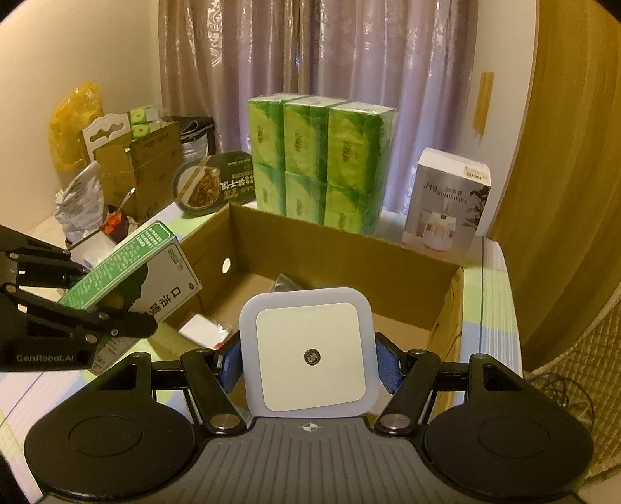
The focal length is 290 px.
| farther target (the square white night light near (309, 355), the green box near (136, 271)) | green box |
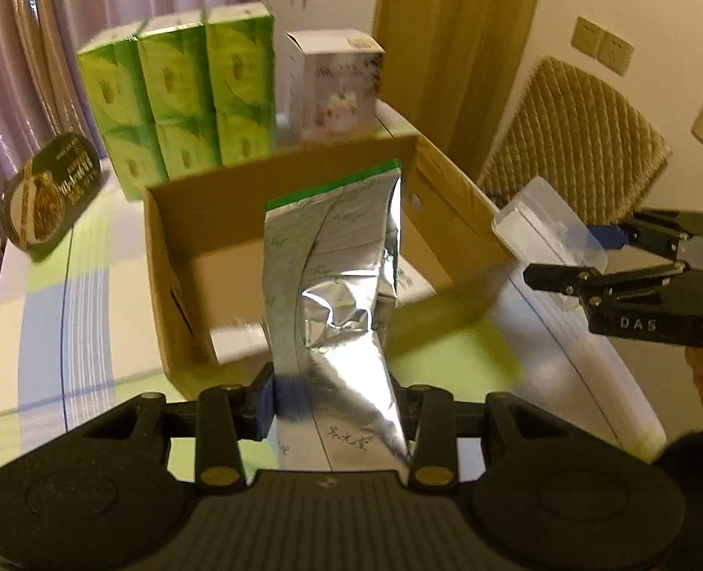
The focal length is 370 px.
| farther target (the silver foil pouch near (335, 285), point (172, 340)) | point (172, 340) |
